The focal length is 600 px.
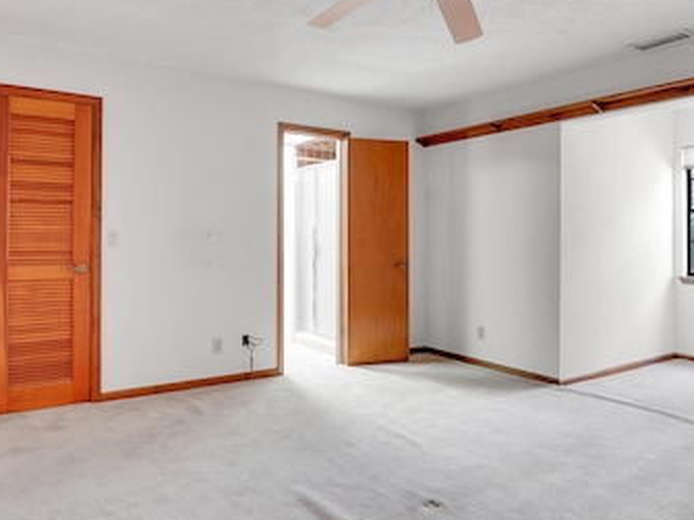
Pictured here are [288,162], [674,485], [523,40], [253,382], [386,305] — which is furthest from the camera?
[288,162]

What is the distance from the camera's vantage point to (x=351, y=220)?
5.49 m

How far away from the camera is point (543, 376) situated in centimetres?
495

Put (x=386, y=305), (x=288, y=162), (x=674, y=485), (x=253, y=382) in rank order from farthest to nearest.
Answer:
(x=288, y=162), (x=386, y=305), (x=253, y=382), (x=674, y=485)

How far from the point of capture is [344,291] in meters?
5.53

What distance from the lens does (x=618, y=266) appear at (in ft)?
17.4

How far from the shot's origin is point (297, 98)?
5078 millimetres

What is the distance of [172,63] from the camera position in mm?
4201

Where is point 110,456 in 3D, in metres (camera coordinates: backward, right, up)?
(-3.16, -1.25, -1.03)

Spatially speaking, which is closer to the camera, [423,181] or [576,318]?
[576,318]

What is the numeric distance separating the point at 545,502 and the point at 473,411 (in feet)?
4.50

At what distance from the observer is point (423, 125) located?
5.96 metres

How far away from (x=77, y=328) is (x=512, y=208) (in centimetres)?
356

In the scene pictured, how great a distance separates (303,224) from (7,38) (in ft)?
12.6

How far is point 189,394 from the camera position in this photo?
14.4ft

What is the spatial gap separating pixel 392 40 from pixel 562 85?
5.47ft

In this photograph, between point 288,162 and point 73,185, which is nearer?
point 73,185

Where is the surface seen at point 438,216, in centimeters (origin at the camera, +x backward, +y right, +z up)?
(-593, 89, 44)

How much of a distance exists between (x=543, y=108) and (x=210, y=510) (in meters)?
3.87

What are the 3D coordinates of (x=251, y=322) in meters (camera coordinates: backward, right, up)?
(-4.89, -0.78, -0.50)

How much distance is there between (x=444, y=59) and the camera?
4203 mm

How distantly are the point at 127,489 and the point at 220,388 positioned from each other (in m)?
1.83

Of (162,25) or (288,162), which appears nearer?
(162,25)
